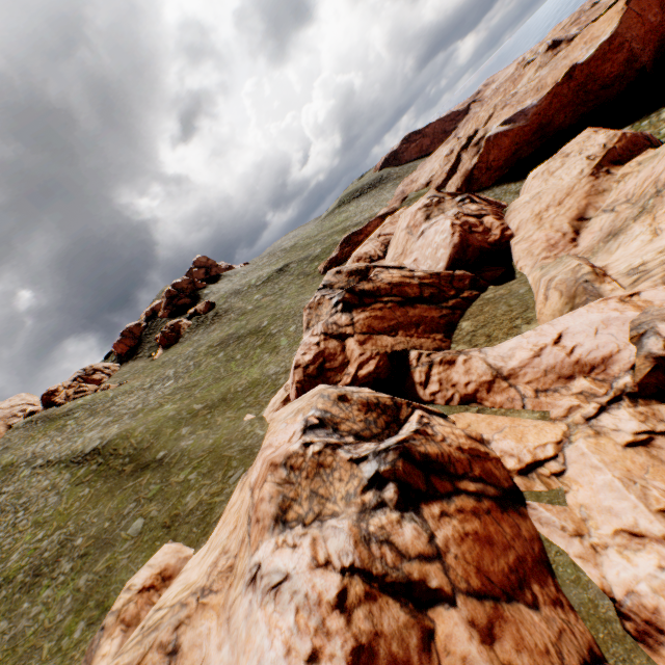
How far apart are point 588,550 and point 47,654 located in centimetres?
2692

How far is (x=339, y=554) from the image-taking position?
31.5 feet

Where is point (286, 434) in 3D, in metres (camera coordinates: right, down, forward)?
(-2.06, 4.57, 14.84)

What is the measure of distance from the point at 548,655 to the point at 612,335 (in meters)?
12.3

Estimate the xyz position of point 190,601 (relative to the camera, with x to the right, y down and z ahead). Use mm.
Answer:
(-5775, 10937, 13539)

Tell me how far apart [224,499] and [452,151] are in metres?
59.0

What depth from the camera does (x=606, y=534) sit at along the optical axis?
10.6 m

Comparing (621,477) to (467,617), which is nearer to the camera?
(467,617)

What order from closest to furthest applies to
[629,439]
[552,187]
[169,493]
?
[629,439]
[169,493]
[552,187]

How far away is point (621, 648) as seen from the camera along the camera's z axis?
29.3 ft

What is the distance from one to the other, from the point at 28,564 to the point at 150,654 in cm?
2021

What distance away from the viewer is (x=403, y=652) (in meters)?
7.95

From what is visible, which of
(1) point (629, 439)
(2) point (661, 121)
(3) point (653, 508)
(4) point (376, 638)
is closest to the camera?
(4) point (376, 638)

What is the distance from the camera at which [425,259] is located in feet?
103

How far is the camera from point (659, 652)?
8484mm

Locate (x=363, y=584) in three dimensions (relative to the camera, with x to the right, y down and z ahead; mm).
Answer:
(808, 6643, 8766)

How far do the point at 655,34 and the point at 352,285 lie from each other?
5066cm

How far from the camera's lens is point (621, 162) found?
1024 inches

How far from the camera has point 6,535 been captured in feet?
93.0

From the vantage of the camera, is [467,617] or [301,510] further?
[301,510]

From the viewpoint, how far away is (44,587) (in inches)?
868

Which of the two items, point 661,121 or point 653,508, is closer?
point 653,508

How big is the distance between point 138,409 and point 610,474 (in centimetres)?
4315
